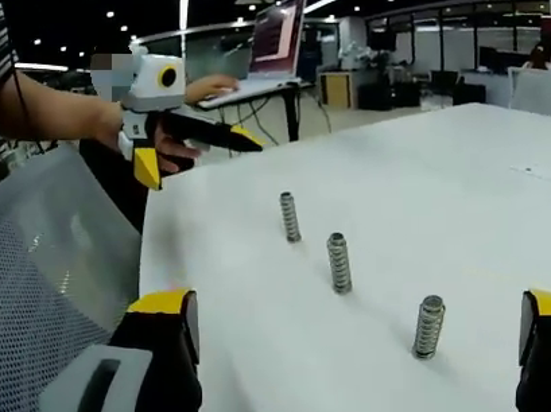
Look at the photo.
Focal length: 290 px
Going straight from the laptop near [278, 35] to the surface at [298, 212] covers 0.588 meters.
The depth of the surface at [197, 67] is 5.119 meters.
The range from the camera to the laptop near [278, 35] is 0.716 meters.
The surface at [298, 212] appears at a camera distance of 0.391 meters.
